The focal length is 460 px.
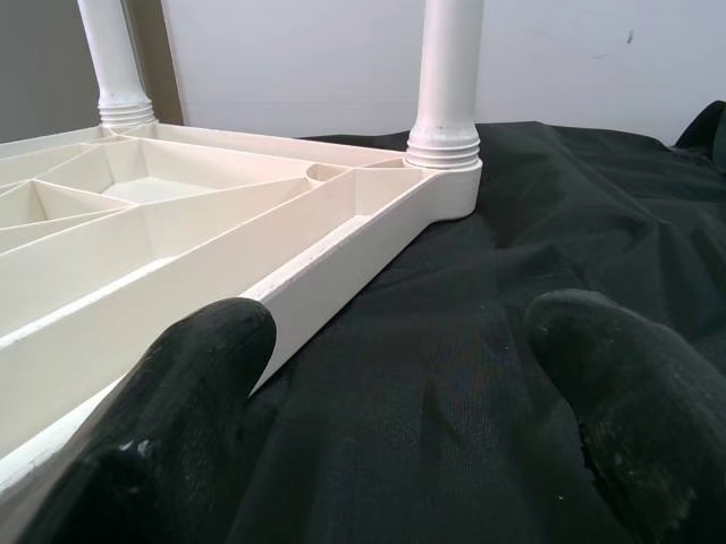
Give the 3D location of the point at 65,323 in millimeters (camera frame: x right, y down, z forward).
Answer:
(-90, 17, 140)

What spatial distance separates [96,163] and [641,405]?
0.389 metres

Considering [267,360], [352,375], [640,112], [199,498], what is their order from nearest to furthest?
1. [199,498]
2. [267,360]
3. [352,375]
4. [640,112]

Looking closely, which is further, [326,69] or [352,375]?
[326,69]

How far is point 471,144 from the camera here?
0.279m

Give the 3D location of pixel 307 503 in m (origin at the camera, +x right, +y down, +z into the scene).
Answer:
(-0.014, 0.063, 0.121)

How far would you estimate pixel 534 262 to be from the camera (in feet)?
0.757

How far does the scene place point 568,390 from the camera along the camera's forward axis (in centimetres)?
8.6

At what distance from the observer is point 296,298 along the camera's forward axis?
0.572 feet

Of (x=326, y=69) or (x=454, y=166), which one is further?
(x=326, y=69)

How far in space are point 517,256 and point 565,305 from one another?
0.156 m

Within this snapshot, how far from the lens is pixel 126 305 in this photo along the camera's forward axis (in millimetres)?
155

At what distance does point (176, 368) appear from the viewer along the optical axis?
0.223ft

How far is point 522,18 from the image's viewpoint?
45.2 centimetres

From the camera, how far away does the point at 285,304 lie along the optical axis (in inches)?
6.65

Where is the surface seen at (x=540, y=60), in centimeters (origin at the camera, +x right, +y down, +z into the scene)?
(18.0, -20.8, 46.1)

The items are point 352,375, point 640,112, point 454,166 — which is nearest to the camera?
point 352,375

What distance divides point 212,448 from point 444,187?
238mm

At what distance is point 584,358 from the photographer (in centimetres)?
7.9

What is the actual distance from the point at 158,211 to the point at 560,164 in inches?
10.25

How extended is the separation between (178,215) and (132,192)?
0.135m

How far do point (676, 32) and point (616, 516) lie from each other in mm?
501

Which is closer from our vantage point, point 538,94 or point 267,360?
point 267,360
